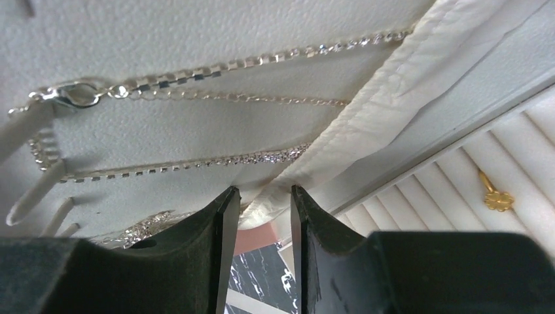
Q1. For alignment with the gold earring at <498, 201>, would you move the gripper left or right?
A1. right

